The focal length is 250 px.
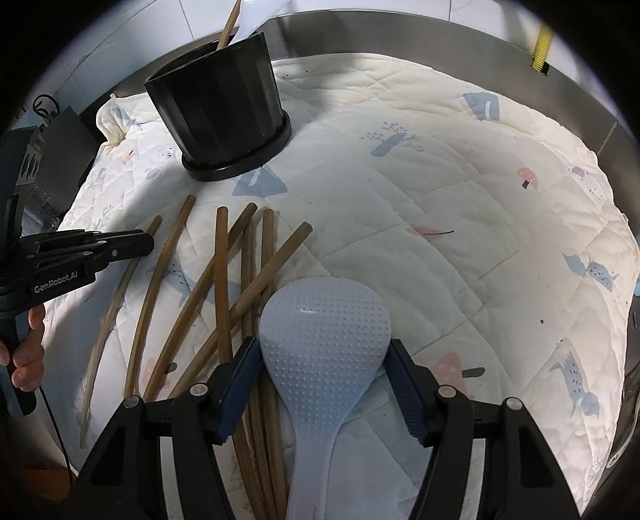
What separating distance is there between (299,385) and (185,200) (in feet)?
0.591

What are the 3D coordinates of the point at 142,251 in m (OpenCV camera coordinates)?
(-0.143, -0.020, 0.158)

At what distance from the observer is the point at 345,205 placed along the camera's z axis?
16.2 cm

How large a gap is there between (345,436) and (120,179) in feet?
1.223

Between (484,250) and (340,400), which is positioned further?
(484,250)

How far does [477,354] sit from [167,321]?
0.637ft

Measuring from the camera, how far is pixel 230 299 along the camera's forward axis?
0.143 m

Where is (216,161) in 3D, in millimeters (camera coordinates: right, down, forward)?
(-87, -95, 174)

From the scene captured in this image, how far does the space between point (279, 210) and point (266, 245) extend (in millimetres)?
31

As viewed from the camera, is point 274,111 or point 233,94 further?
point 274,111

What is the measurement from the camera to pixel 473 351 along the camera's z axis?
4.47 inches

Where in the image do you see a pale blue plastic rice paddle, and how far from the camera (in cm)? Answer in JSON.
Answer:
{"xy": [324, 332], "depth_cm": 11.5}

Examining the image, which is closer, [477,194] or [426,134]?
[477,194]

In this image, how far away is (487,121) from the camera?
0.184 metres

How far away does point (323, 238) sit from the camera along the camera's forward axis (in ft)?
0.503

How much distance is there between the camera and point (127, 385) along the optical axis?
12.1 cm

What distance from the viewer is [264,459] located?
0.099m

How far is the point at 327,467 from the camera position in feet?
0.314
